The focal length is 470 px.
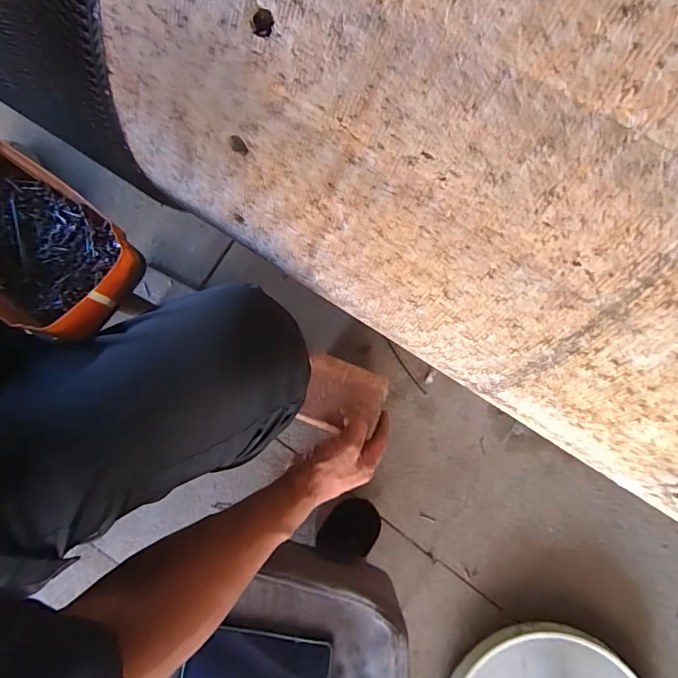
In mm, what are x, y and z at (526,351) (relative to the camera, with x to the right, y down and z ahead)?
(127, 6, 323)

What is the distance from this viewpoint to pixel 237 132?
295 millimetres

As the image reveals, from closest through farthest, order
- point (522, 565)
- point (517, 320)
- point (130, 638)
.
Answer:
point (517, 320), point (130, 638), point (522, 565)

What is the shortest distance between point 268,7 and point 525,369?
28.2 cm

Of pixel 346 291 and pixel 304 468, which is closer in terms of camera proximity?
pixel 346 291

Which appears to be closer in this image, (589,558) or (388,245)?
(388,245)

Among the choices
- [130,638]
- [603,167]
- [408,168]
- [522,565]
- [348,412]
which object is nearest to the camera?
[603,167]

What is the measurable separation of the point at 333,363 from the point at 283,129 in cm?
36.5

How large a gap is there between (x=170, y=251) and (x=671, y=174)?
78.5cm

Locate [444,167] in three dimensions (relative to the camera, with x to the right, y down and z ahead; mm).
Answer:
(58, -97, 251)

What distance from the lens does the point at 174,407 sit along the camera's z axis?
1.211 feet

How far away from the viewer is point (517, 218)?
25.4 cm

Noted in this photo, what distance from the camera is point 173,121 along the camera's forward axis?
1.036 feet

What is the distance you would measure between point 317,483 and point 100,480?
0.740 ft

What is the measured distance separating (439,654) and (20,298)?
785mm

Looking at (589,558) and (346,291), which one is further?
(589,558)

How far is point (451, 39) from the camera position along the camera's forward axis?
21.4 centimetres

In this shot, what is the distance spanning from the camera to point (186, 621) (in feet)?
1.323

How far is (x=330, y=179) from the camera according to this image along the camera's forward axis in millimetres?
289

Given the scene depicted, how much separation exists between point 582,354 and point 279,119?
9.42 inches

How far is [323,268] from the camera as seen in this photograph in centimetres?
37.6

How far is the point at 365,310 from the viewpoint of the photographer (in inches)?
16.12

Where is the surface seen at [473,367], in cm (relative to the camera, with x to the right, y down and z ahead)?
(10.7, 1.9, 38.1)
